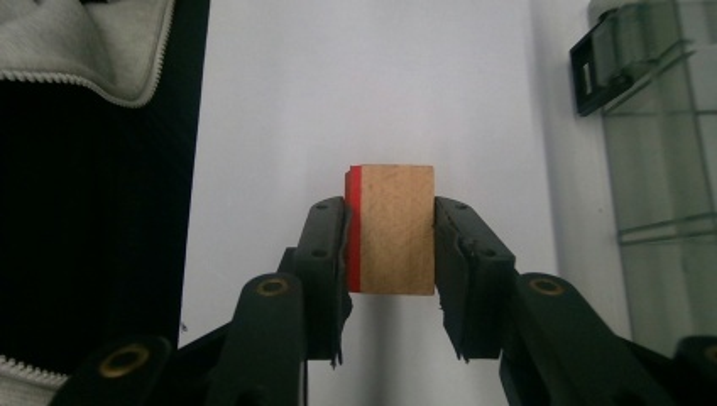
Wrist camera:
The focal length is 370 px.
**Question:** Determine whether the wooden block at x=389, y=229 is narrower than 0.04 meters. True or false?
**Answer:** true

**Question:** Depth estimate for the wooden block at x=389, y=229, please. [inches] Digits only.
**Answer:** 3.4

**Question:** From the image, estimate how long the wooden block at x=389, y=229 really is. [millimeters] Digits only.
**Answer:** 30

